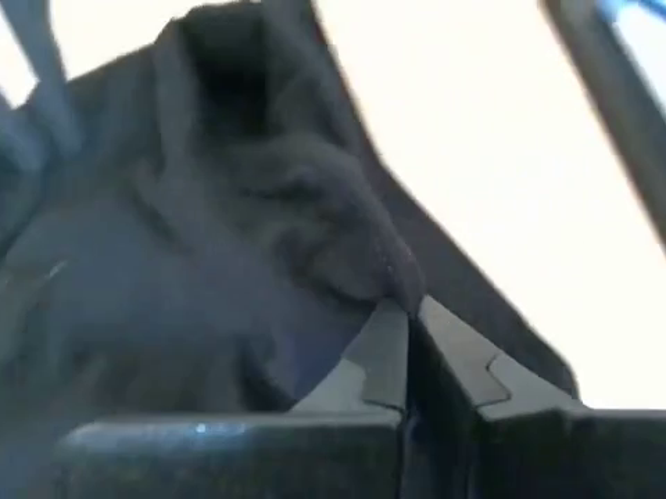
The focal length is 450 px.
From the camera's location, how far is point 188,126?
17.5 centimetres

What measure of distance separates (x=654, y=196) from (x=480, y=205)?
77 mm

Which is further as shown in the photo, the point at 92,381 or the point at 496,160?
the point at 496,160

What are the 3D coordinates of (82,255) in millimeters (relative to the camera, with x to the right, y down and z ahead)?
(-92, 2, 171)

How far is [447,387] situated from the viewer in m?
0.07

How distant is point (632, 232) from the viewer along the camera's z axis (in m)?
0.19

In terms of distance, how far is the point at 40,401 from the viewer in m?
0.15

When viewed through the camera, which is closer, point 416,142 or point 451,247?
point 451,247

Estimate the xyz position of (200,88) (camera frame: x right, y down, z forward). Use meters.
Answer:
(-0.052, -0.064, 0.180)

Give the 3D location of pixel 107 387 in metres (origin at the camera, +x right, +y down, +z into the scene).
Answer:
(-0.075, 0.046, 0.154)

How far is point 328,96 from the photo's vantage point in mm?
161

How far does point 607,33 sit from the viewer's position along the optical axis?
21.5cm

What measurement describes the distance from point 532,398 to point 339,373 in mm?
27

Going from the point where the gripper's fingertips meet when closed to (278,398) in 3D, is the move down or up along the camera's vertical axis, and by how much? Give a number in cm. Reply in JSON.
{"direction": "down", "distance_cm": 2.7}

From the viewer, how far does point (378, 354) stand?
0.242ft

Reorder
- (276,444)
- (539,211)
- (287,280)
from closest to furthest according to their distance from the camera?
(276,444) < (287,280) < (539,211)

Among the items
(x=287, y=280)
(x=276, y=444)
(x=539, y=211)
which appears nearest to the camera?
(x=276, y=444)

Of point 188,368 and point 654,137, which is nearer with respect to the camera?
point 188,368

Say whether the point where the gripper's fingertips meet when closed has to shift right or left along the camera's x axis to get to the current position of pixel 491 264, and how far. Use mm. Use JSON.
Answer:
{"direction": "right", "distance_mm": 50}

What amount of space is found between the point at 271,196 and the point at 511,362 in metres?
0.11

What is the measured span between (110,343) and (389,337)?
11.7cm

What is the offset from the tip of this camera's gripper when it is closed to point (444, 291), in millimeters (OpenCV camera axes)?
(20, -5, 42)

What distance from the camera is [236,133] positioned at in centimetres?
18.0

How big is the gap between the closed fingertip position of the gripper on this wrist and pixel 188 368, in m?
0.08

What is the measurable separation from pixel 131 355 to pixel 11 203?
0.08 metres

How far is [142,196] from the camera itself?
6.88 inches
